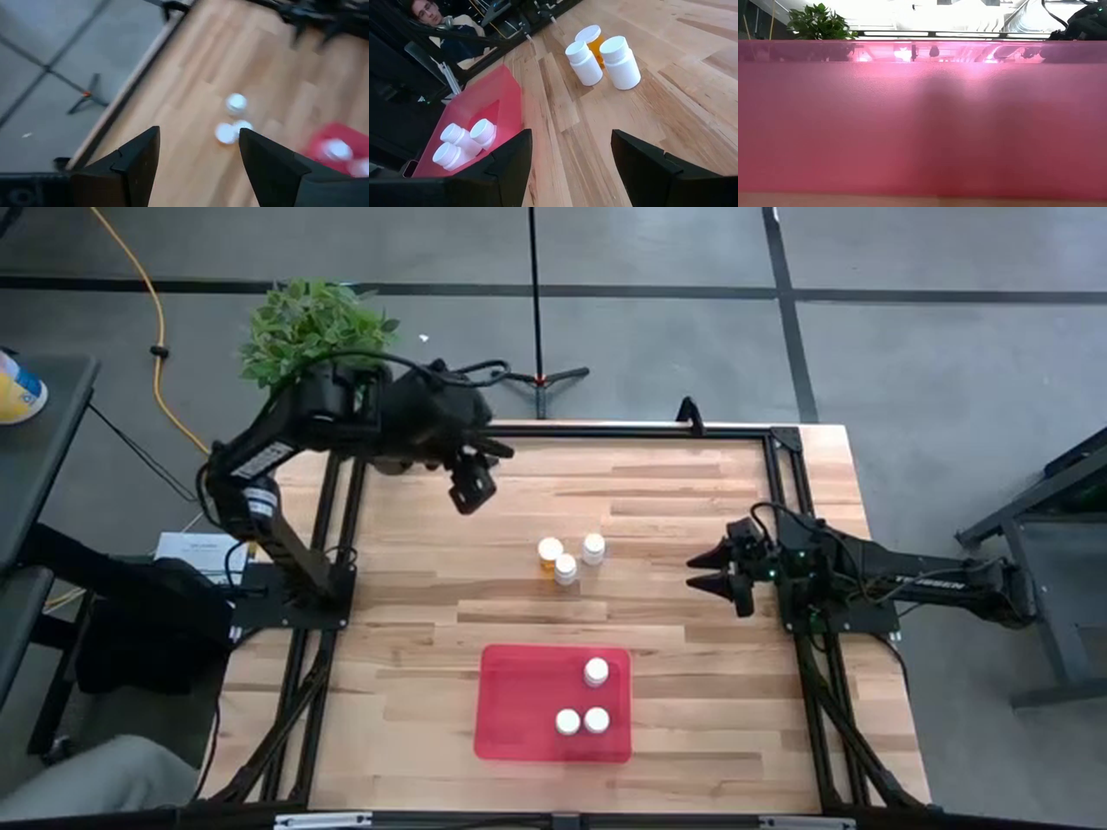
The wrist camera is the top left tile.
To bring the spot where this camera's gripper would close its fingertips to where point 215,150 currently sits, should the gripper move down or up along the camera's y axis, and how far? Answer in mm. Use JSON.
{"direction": "down", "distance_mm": 98}

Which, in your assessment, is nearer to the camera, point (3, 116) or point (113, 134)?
point (113, 134)

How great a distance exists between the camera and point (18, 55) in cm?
172.9

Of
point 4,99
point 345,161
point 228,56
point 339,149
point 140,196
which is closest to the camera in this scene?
point 140,196

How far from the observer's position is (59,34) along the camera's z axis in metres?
1.733

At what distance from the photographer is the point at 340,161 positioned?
432 mm

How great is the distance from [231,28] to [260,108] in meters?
0.278

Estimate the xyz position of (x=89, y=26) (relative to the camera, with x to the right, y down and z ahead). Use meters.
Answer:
(-0.898, -0.740, 1.727)

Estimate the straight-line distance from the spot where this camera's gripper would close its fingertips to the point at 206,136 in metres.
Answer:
0.389

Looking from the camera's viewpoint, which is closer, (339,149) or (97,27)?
(339,149)

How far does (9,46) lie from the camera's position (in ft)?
5.684

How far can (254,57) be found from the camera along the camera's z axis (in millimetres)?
554

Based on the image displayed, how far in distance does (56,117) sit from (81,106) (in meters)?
0.221

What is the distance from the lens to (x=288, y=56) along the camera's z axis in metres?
0.544

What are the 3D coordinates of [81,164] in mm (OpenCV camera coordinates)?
(-273, 156, 488)

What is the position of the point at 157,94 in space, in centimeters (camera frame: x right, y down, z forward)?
(-8.2, -3.1, 54.3)

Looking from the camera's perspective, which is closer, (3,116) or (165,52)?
(165,52)

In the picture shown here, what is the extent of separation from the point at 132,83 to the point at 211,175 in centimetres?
33.5

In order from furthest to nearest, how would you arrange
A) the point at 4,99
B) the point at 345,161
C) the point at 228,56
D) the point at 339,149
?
1. the point at 4,99
2. the point at 228,56
3. the point at 345,161
4. the point at 339,149

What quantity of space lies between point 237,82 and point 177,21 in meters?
0.284

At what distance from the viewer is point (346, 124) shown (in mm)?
467

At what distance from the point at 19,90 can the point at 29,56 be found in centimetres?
33.7

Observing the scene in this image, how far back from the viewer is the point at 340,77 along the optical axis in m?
0.509

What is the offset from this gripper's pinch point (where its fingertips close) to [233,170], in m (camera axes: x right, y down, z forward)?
(0.106, 0.142, 0.348)

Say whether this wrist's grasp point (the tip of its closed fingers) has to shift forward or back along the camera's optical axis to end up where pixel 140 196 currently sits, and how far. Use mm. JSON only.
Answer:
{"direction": "back", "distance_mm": 36}

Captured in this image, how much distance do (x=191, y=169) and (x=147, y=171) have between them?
1.340 ft

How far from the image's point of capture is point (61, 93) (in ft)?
5.065
